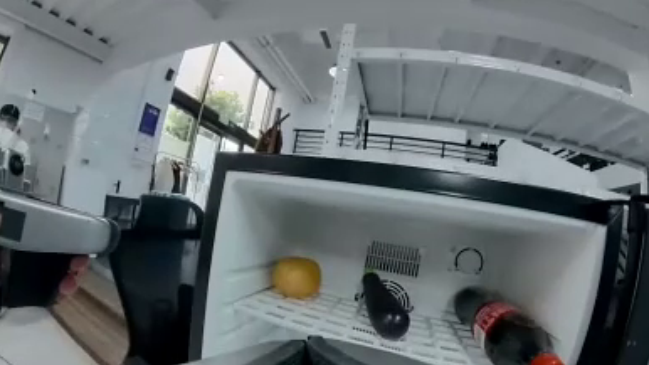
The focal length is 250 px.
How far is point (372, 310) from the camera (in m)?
0.280
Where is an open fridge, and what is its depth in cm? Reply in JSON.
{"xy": [407, 185], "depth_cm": 20.7}
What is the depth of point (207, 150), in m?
4.787
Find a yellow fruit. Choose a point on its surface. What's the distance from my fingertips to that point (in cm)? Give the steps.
Where the fingertips would meet: pixel (290, 331), depth ≈ 10.7 cm
Yellow fruit: pixel (298, 275), depth ≈ 33.9 cm
Forward = object depth - fingertip depth = 33.9 - 10.7 = 23.2 cm
Right of the fingertips ≈ -0.4 cm
Down from the fingertips ≈ 3.2 cm
Straight-line distance = √(forward² + right² + down²) = √(23.2² + (-0.4)² + 3.2²) = 23.4 cm
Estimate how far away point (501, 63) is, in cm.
69.3
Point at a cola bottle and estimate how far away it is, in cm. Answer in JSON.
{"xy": [506, 335], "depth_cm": 18.8}
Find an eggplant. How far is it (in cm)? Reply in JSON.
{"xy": [384, 303], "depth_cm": 27.7}
